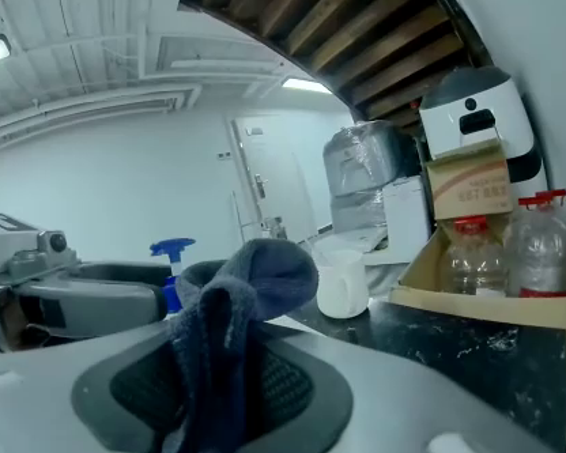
Tell me if the spot at (117, 233) is beyond 8.5 feet from the camera.
No
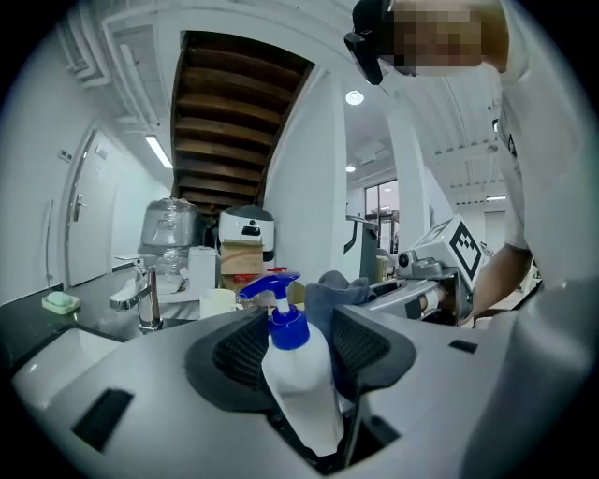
Tell me if the spot at (416, 210) is beyond 2 feet from the camera.
Yes
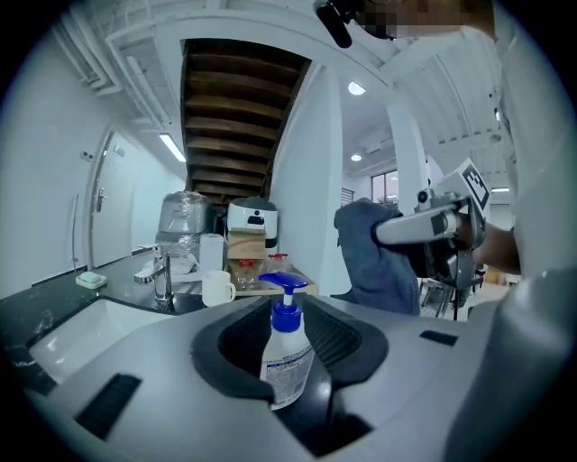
Tell me if the spot at (213, 219) is beyond 10 feet from the camera.
No
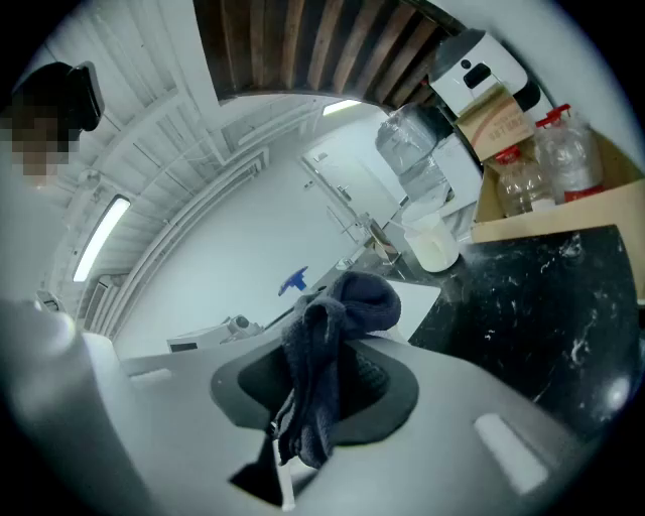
Tell me if the spot at (317, 238) is beyond 10 feet from the camera.
No
